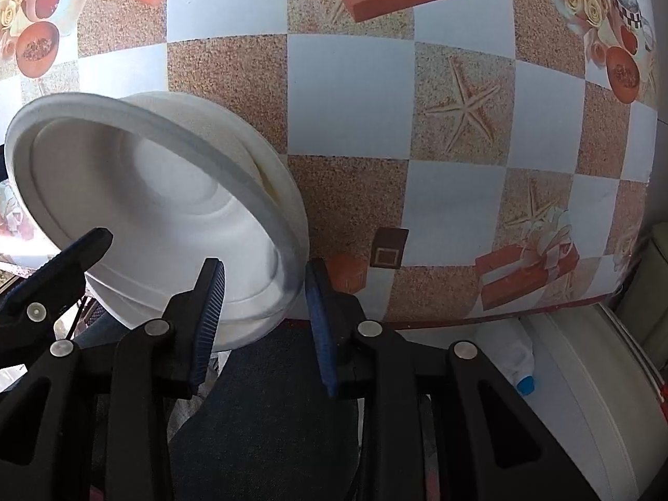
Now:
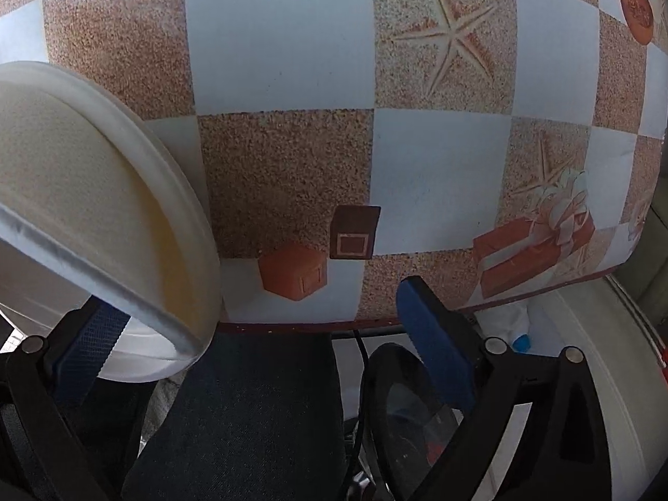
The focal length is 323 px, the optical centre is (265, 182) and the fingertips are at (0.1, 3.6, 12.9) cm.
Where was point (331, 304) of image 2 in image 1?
[369, 304]
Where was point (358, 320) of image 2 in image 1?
[386, 320]
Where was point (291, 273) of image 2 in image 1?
[340, 276]
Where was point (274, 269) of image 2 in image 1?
[328, 272]
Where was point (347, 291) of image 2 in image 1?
[380, 293]
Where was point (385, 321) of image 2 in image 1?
[406, 323]
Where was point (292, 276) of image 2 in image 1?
[340, 279]
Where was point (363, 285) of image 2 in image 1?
[391, 290]
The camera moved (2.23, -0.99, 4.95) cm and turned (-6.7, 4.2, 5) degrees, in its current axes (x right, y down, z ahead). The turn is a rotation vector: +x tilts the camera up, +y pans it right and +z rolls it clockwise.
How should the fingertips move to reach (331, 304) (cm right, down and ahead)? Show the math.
Same point in image 1: (369, 304)
Lens distortion: too large to triangulate
Depth ~ 14.0 cm
Right of the camera ~ 3.1 cm
Down from the camera ~ 5.6 cm
From the fingertips = (right, down, depth) - fingertips = (3.1, 5.6, 14.0) - (0.1, 3.6, 12.9) = (3.0, 2.0, 1.1) cm
Between the fingers? no
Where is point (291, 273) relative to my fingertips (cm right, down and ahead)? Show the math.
Same point in image 1: (340, 276)
Lens distortion: small
With the camera's turn undone = (340, 276) rotated by (6.7, -4.2, -5) degrees = (320, 230)
Shift in y = 230 - 273 = -43 px
Pixels from centre = 230 - 182 = 48 px
Depth = (focal length * move down - pixels from centre * move ahead) / shift = (323 * (-0.99) - 48 * 4.95) / (-43) = (-319.77 - 237.6) / (-43) = -557.37 / (-43) = 13.0 cm
Right of the camera = (x - centre x) * depth / focal length = (291 - 265) * 13.0 / 323 = 1.0 cm
Down from the camera = (y - centre y) * depth / focal length = (273 - 182) * 13.0 / 323 = 3.7 cm
From the fingertips = (right, down, depth) - fingertips = (1.0, 3.7, 13.0) - (0.1, 3.6, 12.9) = (0.9, 0.1, 0.1) cm
Between the fingers? yes
